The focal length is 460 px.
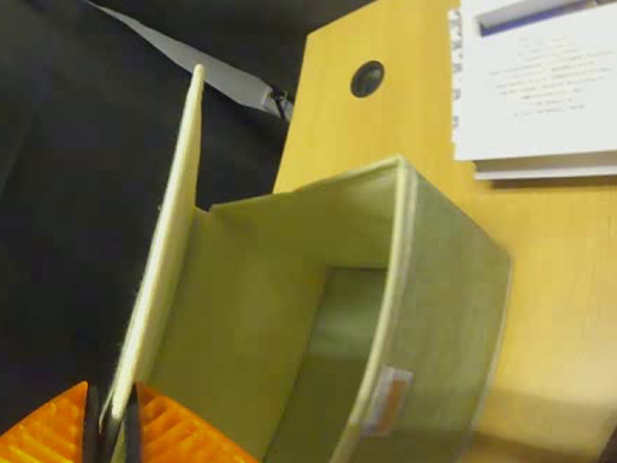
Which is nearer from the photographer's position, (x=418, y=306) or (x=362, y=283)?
(x=418, y=306)

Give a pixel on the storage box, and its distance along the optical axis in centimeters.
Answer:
(439,295), 26.5 centimeters

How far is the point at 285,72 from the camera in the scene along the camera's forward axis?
924 mm

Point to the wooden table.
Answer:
(595, 266)

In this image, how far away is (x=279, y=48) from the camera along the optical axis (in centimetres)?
83.9

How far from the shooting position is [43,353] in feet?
2.419

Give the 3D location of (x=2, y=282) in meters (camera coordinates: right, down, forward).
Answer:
(-0.527, 0.115, 0.685)

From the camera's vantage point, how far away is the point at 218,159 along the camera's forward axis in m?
0.978

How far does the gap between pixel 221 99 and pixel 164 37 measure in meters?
0.202

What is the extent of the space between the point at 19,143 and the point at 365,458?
2.637 feet

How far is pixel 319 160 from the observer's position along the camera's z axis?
24.18 inches

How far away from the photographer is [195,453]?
9.9 cm

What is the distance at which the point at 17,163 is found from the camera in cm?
70.5

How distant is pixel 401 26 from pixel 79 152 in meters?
0.623

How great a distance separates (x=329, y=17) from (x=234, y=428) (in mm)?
696

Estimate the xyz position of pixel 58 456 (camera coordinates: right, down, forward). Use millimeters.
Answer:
(-51, 62, 85)

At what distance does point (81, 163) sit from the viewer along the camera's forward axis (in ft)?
2.575

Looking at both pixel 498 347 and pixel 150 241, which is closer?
pixel 498 347

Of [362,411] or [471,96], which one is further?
[471,96]

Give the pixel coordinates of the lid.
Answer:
[167,238]
